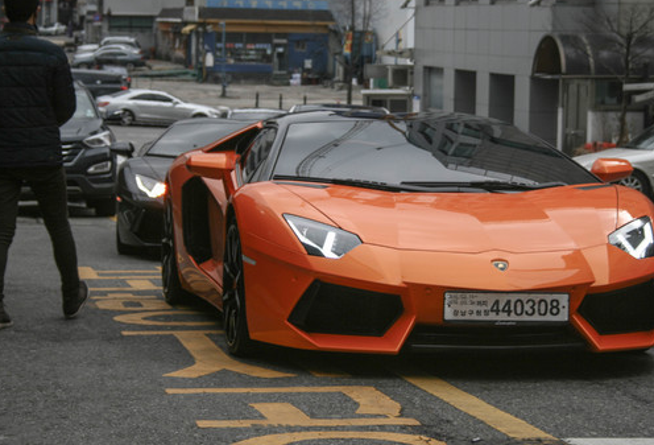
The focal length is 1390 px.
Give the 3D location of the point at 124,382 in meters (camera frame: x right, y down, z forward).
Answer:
(-0.89, 0.70, 6.10)

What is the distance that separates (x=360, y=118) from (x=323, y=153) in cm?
66

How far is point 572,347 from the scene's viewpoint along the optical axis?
6.20 m

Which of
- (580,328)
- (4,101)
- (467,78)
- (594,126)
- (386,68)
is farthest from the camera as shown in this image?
(386,68)

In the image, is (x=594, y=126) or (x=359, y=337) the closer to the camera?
(x=359, y=337)

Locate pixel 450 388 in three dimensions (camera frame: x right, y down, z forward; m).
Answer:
(0.53, 0.71, 5.97)

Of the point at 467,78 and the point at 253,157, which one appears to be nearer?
the point at 253,157

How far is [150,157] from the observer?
13412 mm

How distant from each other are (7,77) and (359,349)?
2.74m

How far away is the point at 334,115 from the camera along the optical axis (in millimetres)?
7844

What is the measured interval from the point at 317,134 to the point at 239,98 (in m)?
63.7

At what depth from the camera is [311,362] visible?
21.7 ft

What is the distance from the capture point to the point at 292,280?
244 inches

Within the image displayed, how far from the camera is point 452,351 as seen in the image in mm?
6122

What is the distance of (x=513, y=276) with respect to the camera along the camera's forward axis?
608 centimetres

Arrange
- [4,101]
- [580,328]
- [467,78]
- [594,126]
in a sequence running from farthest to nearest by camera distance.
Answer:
[467,78], [594,126], [4,101], [580,328]

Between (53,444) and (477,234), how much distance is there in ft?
7.52

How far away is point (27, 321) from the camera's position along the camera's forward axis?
26.3ft

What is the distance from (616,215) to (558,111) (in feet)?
102

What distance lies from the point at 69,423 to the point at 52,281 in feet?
16.7

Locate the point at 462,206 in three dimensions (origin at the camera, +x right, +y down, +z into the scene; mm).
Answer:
(648, -76, 6635)

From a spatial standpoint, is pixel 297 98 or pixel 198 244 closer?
pixel 198 244

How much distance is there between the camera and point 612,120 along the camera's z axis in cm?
3529
